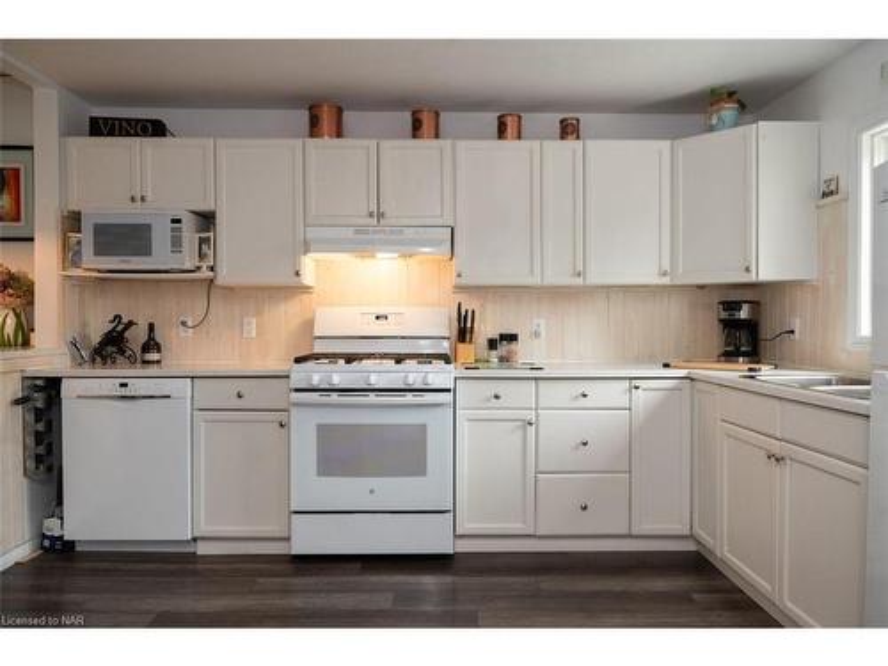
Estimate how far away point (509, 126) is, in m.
3.369
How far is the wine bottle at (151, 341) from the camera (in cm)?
342.6
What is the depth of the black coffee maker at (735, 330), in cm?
335.2
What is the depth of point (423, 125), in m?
3.365
